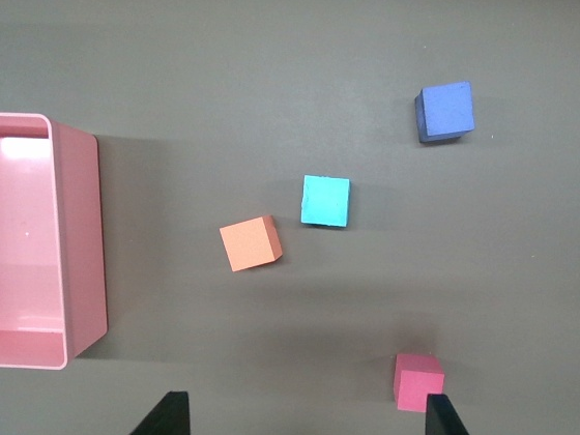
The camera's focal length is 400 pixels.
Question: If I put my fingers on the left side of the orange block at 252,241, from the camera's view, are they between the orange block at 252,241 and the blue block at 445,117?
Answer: no

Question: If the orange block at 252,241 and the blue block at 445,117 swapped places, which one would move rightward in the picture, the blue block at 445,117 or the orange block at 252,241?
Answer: the orange block

